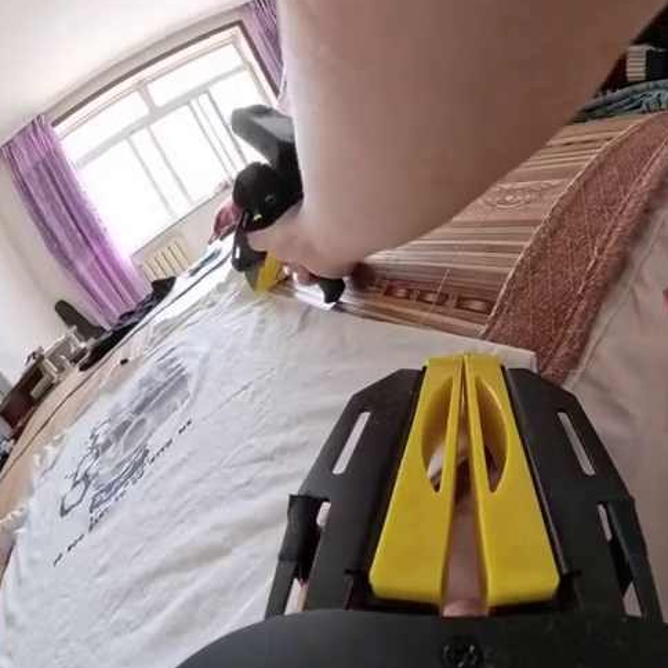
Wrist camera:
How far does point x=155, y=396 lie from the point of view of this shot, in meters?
0.547 meters or so.

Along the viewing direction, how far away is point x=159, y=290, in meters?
1.657 meters.

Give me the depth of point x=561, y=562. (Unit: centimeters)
Its depth is about 5.4 centimeters.

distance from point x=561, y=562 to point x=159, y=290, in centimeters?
About 180.6 centimeters apart.

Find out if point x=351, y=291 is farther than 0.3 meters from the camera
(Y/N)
Y

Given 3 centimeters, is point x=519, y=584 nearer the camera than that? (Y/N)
N

